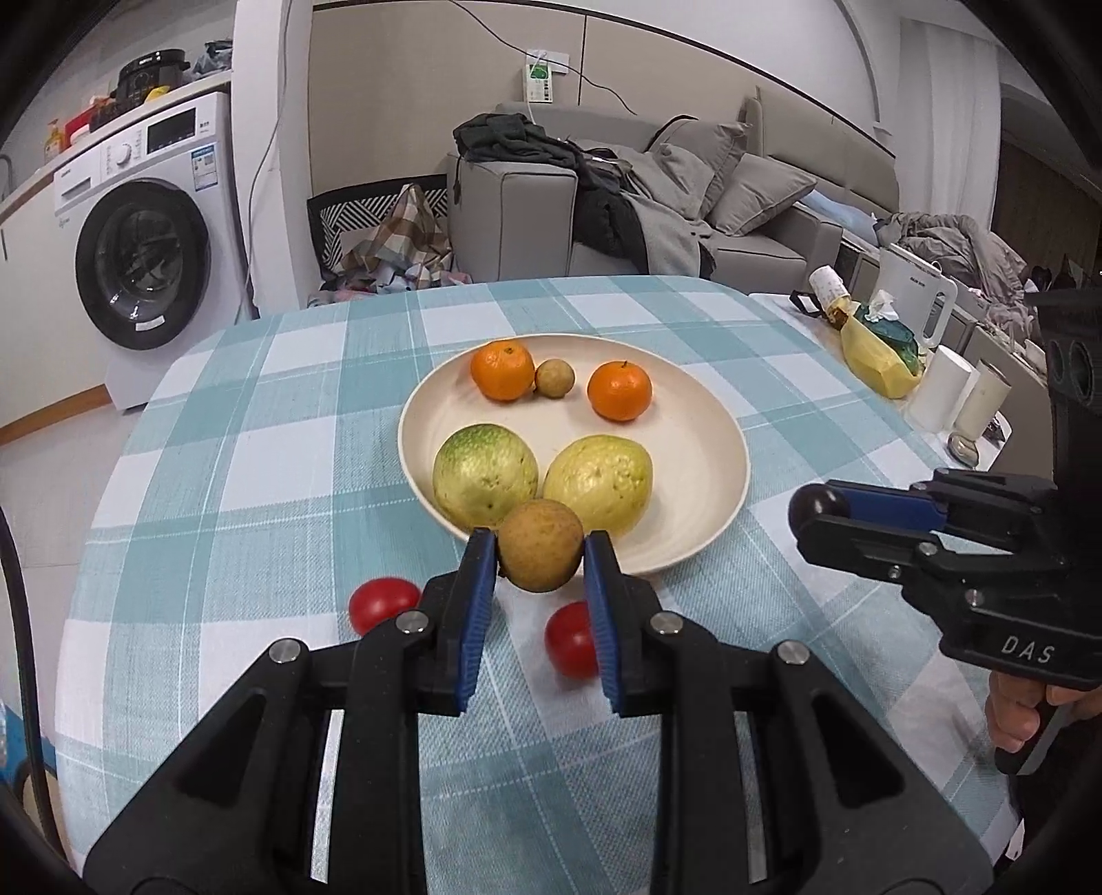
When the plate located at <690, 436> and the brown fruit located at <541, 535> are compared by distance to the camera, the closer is the brown fruit.
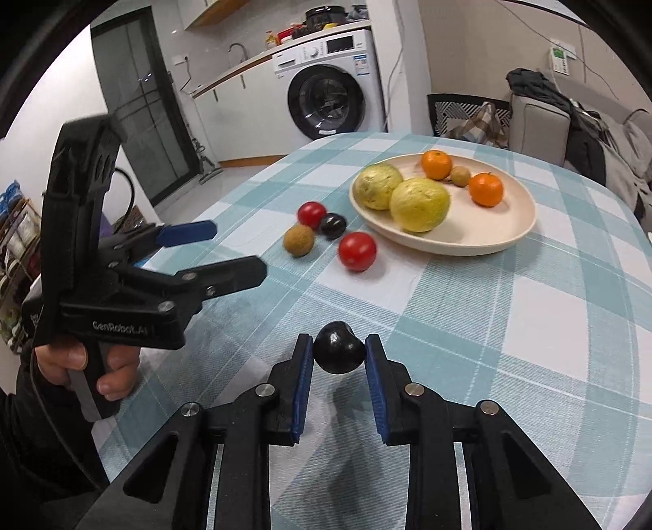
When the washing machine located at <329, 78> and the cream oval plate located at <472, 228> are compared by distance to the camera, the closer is the cream oval plate.
